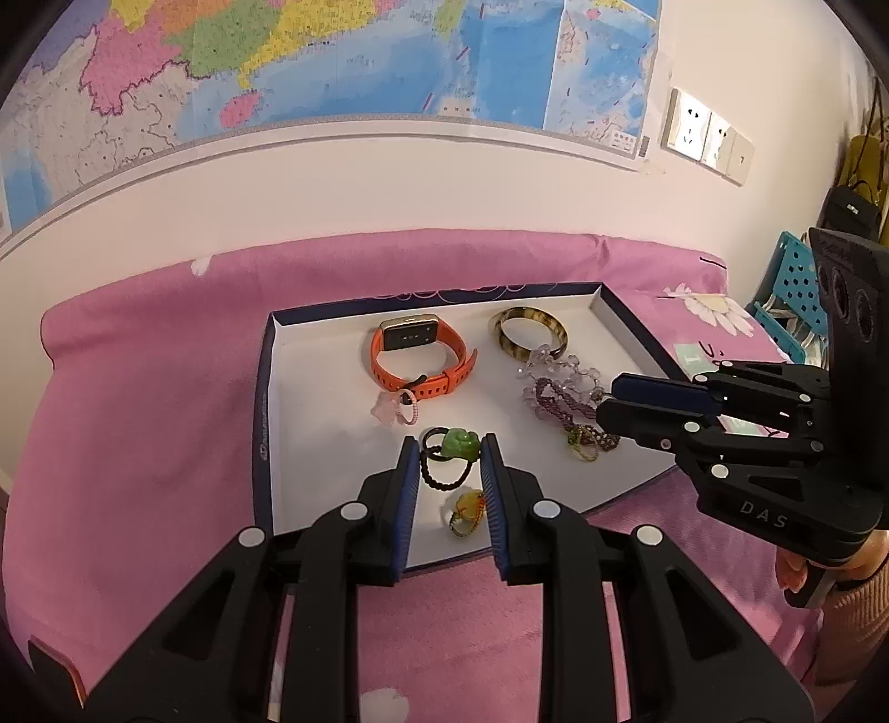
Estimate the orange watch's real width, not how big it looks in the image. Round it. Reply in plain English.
Best guess: 0.07 metres.
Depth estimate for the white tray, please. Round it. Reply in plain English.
0.19 metres from the camera.
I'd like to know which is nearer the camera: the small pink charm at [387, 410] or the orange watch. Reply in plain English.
The small pink charm is closer.
